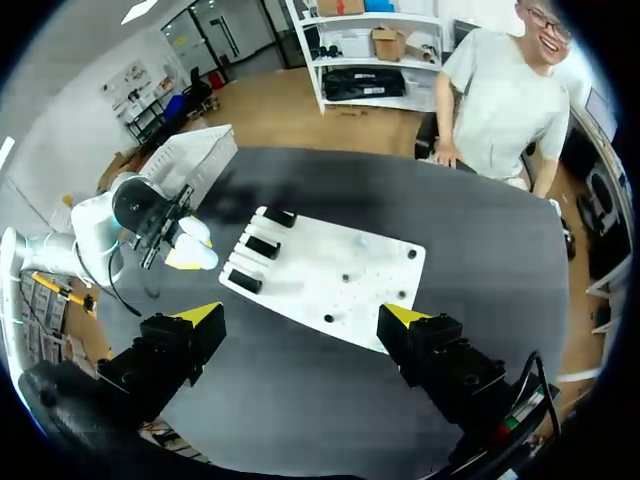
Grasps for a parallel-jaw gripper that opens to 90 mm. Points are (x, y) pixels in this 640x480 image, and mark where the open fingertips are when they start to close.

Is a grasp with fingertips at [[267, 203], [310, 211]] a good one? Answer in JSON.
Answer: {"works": false, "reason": "misses"}

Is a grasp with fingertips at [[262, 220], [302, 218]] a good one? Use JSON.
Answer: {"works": true}

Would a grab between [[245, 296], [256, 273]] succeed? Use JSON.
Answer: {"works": true}

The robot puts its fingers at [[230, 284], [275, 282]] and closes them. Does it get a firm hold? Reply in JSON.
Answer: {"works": true}

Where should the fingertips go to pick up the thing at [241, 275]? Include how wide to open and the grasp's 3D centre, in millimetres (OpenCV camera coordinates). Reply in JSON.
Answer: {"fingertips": [[246, 297], [258, 273]], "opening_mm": 42, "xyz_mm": [-87, 81, 313]}

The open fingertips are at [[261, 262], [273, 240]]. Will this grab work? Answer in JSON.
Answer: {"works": true}

